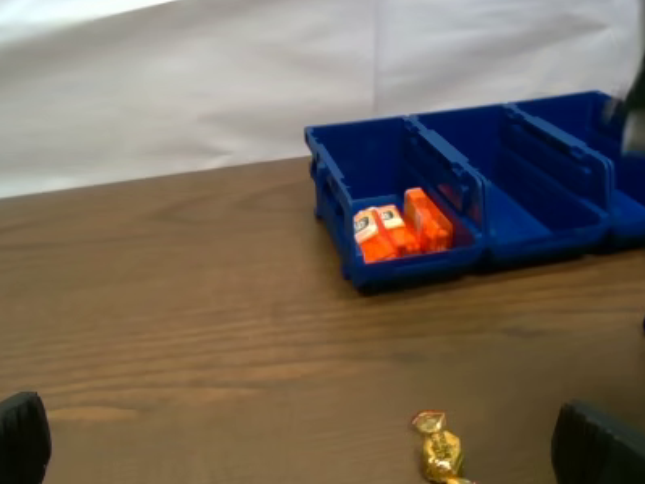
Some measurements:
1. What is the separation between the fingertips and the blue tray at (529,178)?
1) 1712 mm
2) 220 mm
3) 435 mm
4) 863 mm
3
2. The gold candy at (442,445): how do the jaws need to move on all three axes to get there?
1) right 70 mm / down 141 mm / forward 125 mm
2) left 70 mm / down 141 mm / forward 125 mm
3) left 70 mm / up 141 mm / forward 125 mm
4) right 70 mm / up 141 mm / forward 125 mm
1
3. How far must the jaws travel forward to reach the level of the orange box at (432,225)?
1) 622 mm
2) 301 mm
2
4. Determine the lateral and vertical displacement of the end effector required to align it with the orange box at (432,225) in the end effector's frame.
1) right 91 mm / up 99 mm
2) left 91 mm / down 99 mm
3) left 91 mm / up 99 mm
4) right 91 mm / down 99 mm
4
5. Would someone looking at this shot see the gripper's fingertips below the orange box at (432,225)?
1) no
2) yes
2
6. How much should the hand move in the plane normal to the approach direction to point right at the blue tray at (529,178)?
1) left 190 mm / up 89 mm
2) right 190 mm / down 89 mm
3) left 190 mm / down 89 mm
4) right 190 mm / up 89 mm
2
